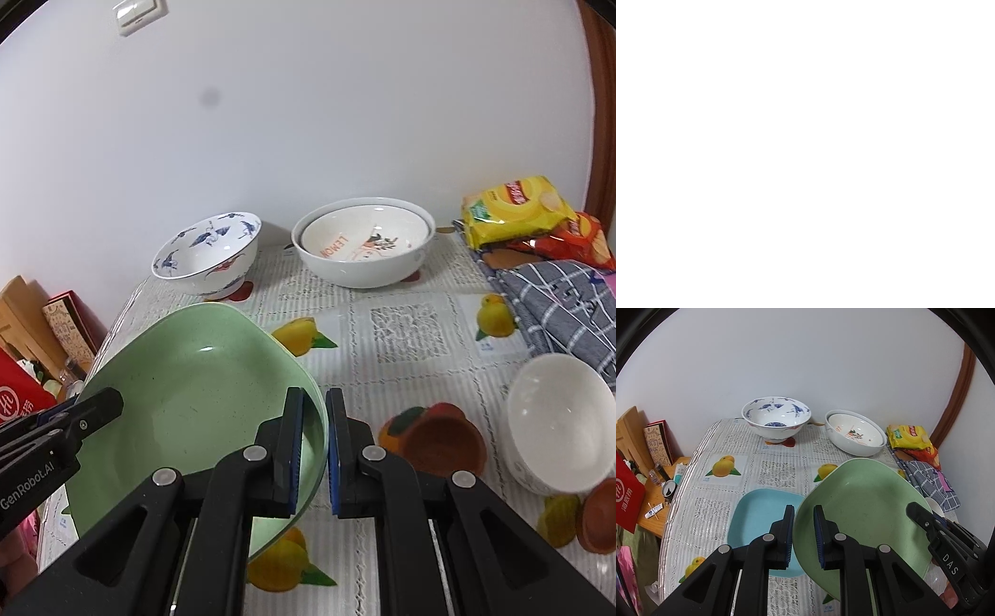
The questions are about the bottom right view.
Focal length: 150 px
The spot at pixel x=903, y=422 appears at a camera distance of 49 centimeters.
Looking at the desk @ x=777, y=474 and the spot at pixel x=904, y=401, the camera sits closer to the desk @ x=777, y=474.
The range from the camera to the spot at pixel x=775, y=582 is 18 centimeters.
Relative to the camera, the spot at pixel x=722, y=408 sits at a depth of 41 centimeters.
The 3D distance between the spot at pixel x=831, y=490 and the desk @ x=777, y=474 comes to 19 centimeters.
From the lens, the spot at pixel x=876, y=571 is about 6 centimeters away.
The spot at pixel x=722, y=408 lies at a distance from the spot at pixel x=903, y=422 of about 72 centimeters.
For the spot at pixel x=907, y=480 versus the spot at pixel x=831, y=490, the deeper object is the spot at pixel x=907, y=480.
